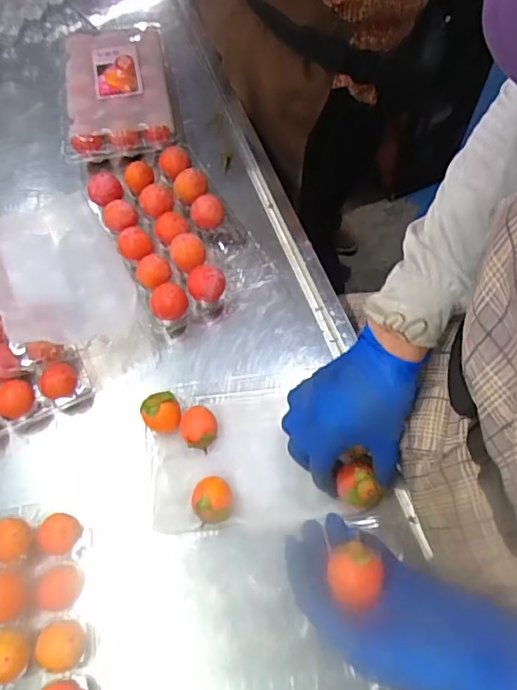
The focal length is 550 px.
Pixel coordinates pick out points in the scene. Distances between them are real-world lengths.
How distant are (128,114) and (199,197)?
15.0 centimetres

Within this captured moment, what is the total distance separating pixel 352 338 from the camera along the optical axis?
576 millimetres

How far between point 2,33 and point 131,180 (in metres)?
0.317

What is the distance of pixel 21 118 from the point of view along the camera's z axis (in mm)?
698

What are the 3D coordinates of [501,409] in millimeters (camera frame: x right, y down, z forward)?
(139, 37, 313)

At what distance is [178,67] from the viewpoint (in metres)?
0.762

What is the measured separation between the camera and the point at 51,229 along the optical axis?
60.8 centimetres

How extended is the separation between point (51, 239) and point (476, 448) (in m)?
0.480

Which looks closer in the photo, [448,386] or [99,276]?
[448,386]

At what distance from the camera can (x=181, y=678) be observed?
0.504 meters

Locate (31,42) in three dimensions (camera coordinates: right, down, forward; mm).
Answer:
(-325, -432, 771)

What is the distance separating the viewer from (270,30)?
62.0cm

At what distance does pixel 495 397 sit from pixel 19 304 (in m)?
0.435

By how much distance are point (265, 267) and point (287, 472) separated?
0.223 m

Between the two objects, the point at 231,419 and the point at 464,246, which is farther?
the point at 231,419

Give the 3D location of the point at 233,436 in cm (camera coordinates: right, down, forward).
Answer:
(-2.4, 8.9, 52.8)

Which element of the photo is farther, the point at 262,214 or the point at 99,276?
the point at 262,214

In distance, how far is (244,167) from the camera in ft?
2.227

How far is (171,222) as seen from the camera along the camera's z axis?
0.595 metres

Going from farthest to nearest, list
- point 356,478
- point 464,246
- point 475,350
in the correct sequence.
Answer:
1. point 356,478
2. point 464,246
3. point 475,350

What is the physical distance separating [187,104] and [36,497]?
53.2 cm

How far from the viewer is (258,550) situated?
1.579 feet

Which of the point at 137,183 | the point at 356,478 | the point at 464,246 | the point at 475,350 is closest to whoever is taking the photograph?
the point at 475,350
